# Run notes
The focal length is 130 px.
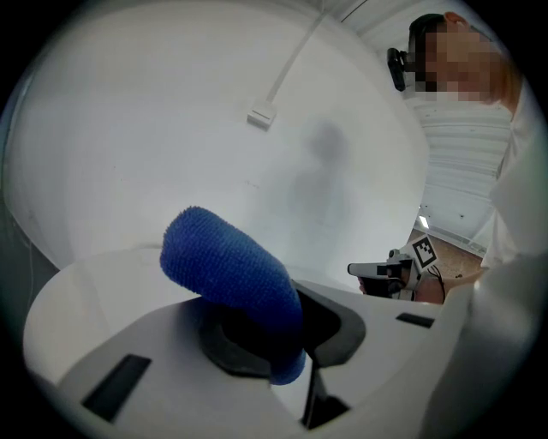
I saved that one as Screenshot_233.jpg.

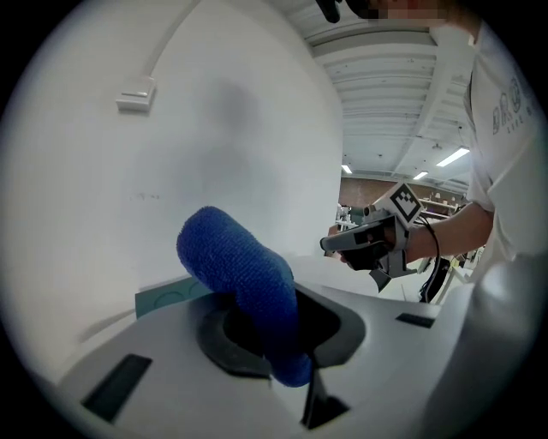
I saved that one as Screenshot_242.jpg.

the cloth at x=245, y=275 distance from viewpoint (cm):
6
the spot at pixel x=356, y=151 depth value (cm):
309
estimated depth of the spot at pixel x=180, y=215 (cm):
32
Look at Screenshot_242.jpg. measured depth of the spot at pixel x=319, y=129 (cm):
94
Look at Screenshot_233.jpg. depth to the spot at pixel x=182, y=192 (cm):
41
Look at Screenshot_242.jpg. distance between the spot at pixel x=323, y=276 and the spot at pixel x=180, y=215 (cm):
58
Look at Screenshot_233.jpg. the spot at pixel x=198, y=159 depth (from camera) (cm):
40
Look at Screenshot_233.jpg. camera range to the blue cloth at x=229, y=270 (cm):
5
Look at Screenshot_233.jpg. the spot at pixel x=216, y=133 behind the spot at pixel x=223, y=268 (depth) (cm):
34
